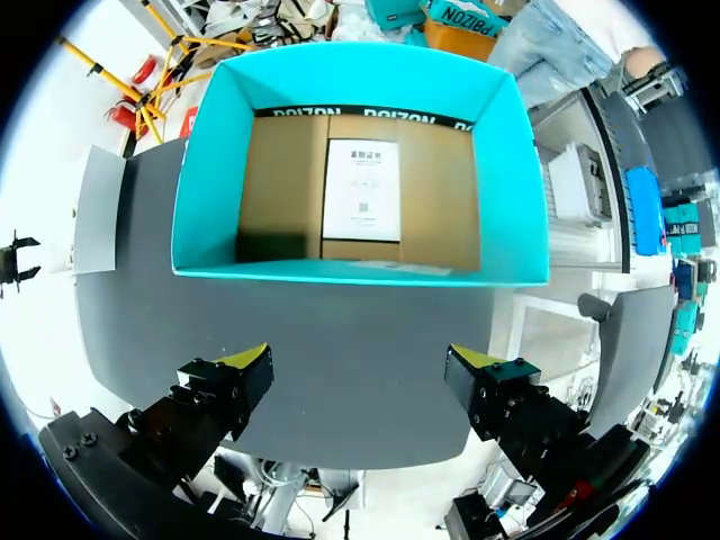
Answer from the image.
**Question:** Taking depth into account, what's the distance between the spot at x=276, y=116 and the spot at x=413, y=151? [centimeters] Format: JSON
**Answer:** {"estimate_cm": 24.4}

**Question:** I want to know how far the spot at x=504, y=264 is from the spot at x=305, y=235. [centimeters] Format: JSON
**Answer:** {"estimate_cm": 28.4}

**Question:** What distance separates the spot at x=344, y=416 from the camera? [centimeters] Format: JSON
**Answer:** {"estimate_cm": 35.2}

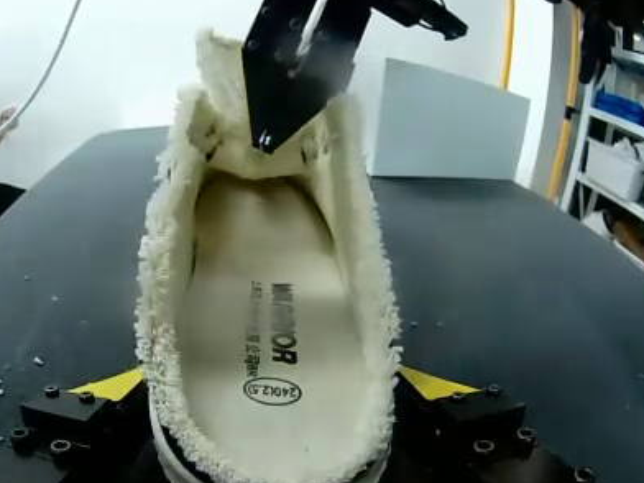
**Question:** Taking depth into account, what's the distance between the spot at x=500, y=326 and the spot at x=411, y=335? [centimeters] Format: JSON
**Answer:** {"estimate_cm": 6.0}

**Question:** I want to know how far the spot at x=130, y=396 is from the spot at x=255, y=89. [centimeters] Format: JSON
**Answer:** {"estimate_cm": 11.3}

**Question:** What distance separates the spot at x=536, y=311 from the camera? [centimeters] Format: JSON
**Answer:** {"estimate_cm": 19.3}

